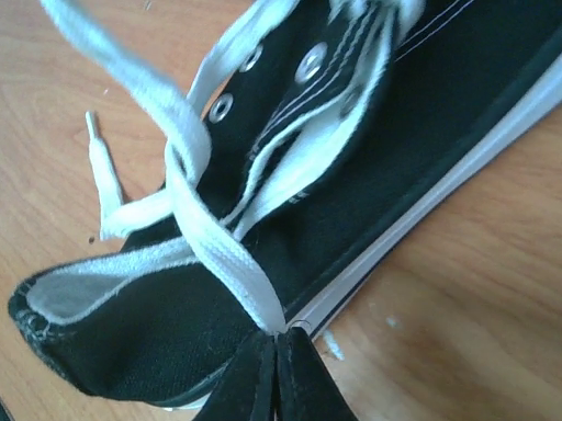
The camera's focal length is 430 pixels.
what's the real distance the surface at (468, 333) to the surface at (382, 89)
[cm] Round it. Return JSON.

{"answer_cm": 7}

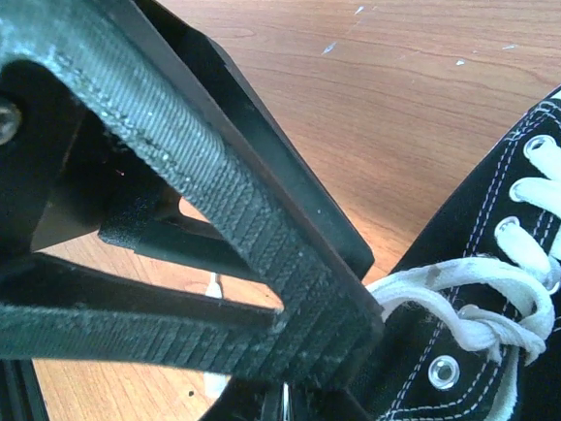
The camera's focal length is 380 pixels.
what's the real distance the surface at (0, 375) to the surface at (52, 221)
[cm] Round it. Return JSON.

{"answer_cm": 30}

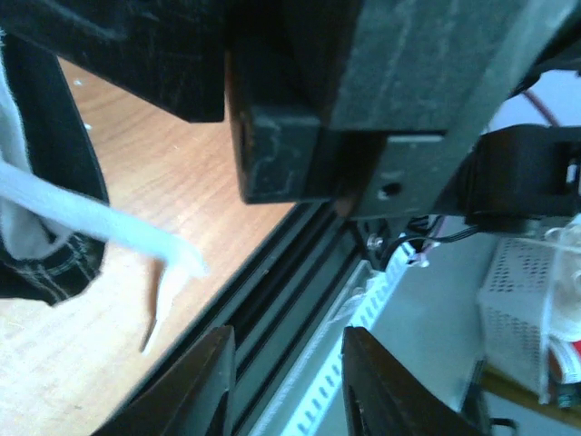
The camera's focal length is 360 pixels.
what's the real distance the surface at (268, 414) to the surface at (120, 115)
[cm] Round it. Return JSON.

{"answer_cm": 22}

